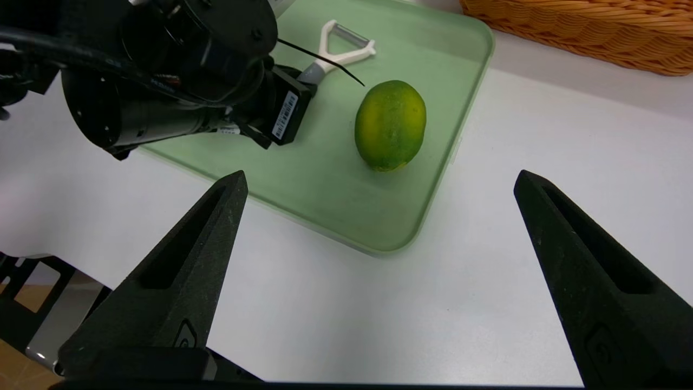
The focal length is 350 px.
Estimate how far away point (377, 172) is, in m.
0.35
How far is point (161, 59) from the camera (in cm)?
18.4
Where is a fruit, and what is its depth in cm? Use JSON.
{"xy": [390, 124], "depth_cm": 29.3}
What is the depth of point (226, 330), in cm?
33.0
